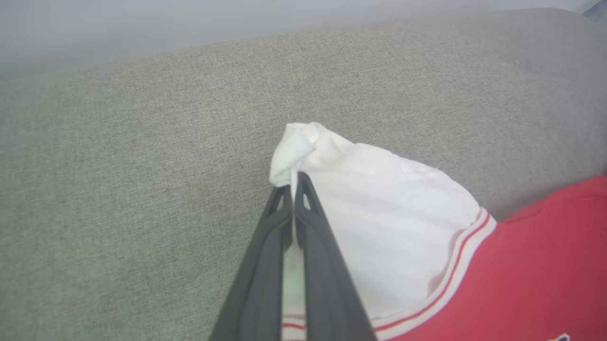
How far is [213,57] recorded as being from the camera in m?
0.228

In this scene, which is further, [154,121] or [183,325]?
[154,121]

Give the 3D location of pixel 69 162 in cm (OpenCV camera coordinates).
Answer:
(-17.4, 0.1, 16.9)

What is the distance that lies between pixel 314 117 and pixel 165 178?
131 millimetres

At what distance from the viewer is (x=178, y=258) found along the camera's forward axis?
0.156 m

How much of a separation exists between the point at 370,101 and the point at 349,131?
4.4 centimetres

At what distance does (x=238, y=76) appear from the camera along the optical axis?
8.73 inches

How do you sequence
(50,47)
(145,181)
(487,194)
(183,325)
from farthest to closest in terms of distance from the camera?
(50,47) → (487,194) → (145,181) → (183,325)

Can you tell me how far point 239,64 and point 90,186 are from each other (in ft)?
0.521

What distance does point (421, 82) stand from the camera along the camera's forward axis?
0.823 feet

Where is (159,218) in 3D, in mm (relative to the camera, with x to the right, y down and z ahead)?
(-100, 41, 163)

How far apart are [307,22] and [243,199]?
1.138ft

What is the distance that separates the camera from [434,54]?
0.899 ft

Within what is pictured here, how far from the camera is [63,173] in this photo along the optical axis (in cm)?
16.5

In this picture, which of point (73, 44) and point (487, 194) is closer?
point (487, 194)

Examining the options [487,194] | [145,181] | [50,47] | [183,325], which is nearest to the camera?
[183,325]

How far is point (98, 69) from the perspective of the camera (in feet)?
0.673

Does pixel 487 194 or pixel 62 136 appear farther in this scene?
pixel 487 194

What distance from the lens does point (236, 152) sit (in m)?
0.190

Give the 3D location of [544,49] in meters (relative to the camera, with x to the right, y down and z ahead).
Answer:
(0.356, -0.163, 0.325)

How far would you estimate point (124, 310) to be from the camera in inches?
5.55

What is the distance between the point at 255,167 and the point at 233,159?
19mm

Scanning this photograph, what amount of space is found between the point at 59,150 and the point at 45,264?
82 mm
